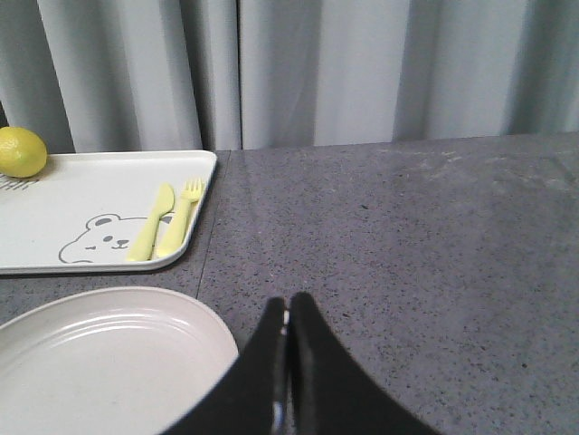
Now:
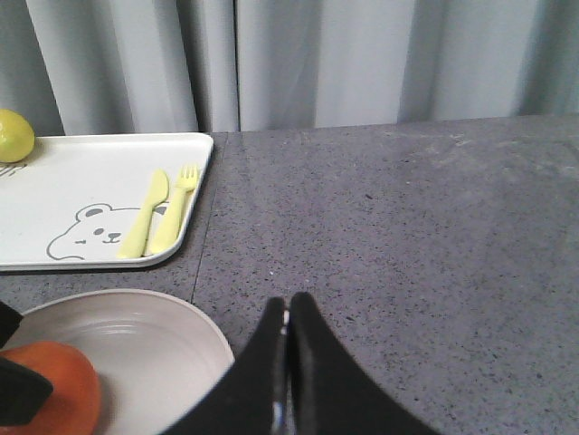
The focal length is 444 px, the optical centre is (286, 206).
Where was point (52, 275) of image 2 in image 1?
[63, 278]
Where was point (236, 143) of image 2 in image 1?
[238, 160]
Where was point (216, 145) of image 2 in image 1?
[220, 162]
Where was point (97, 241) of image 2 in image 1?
[106, 247]
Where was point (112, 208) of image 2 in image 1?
[120, 218]
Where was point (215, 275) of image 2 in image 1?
[218, 277]
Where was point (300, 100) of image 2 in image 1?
[300, 120]
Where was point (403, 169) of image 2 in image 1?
[398, 183]
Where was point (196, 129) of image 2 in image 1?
[201, 147]
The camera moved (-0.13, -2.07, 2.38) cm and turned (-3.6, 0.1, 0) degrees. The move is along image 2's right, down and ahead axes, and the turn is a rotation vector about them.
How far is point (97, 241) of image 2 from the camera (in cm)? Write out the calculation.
Match in image 1: (106, 247)
Lens distortion: small
Without the rotation = (106, 247) rotated by (3.6, -0.1, 0) degrees = (106, 219)
Disparity in y = 219 - 241 = -22 px
Pixels from centre = 219 - 206 = 13 px
Depth = (focal length * move down - pixels from centre * move ahead) / disparity = (444 * (-2.07) - 13 * 2.38) / (-22) = (-919.08 - 30.94) / (-22) = -950.02 / (-22) = 43.2 cm
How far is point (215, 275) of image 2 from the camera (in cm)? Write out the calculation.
Match in image 1: (218, 277)
Lens distortion: small
Without the rotation = (218, 277) rotated by (3.6, -0.1, 0) degrees = (218, 249)
Disparity in y = 249 - 275 = -26 px
Pixels from centre = 249 - 206 = 43 px
Depth = (focal length * move down - pixels from centre * move ahead) / disparity = (444 * (-2.07) - 43 * 2.38) / (-26) = (-919.08 - 102.34) / (-26) = -1021.42 / (-26) = 39.3 cm
